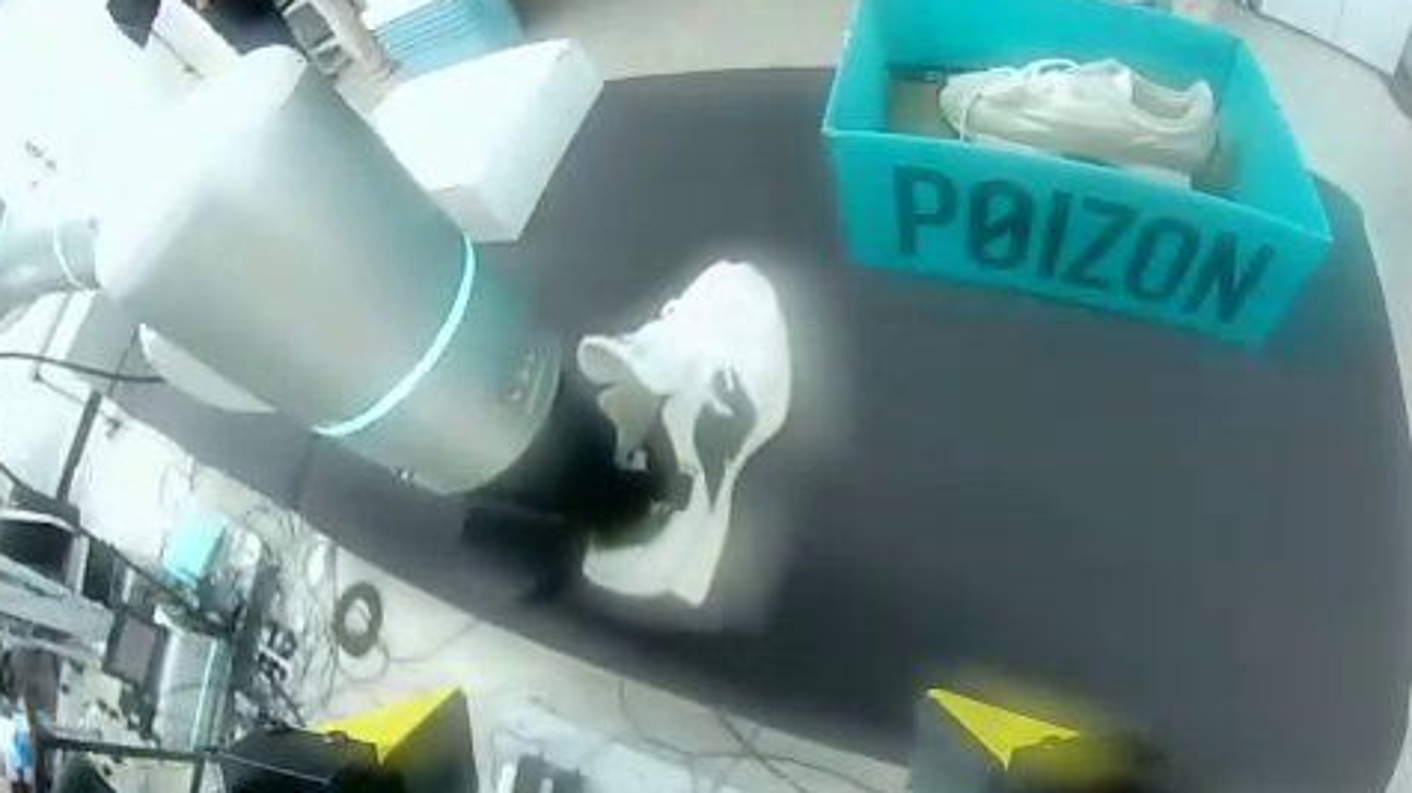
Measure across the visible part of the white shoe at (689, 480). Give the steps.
Physical size ≈ 24.9 cm
Endpoints: (684, 293), (693, 605)
Size in the image = sqrt((693 - 684)^2 + (605 - 293)^2) = 312 px
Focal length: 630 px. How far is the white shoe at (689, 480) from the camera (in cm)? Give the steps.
Distance from the camera = focal length * physical size / size in the image = 630 * 24.9 / 312 = 50.3 cm
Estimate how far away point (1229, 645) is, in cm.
33.4
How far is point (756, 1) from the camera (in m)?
1.980
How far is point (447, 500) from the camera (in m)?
0.583
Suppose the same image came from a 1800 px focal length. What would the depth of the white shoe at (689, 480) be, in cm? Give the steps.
Distance from the camera = focal length * physical size / size in the image = 1800 * 24.9 / 312 = 143.7 cm
